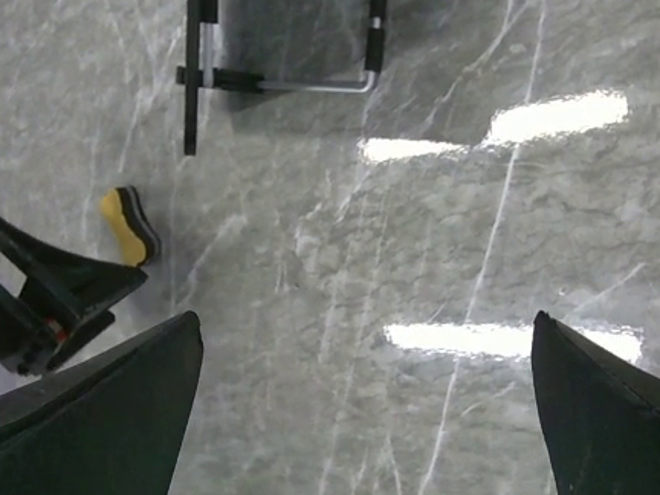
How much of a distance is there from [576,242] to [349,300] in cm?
16.8

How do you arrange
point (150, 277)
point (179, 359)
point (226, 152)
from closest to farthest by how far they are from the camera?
point (179, 359) → point (226, 152) → point (150, 277)

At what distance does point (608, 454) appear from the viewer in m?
0.093

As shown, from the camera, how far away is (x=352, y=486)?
17.88 inches

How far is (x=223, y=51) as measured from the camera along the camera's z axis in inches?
18.39

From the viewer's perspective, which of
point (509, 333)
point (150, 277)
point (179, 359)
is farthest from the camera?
point (150, 277)

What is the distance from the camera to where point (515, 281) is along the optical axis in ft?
1.131

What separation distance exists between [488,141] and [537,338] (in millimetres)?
223

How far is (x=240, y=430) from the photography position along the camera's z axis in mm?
528

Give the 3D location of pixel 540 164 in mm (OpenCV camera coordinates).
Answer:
(117, -46, 325)

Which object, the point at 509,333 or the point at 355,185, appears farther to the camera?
the point at 355,185

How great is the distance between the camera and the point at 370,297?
414mm

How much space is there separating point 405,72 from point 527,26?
0.081 meters

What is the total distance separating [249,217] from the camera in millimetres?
478

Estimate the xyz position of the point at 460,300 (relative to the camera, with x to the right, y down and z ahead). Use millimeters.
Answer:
(82, 33, 370)

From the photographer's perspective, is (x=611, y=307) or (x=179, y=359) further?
(x=611, y=307)

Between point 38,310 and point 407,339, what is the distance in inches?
10.94

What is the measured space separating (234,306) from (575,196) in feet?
0.966

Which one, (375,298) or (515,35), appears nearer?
(515,35)

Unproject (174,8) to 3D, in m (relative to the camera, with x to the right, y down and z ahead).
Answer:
(-0.123, -0.191, 0.493)

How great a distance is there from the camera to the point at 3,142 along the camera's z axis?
2.335 feet

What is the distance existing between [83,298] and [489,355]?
0.309 m

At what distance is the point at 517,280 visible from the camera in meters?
0.344
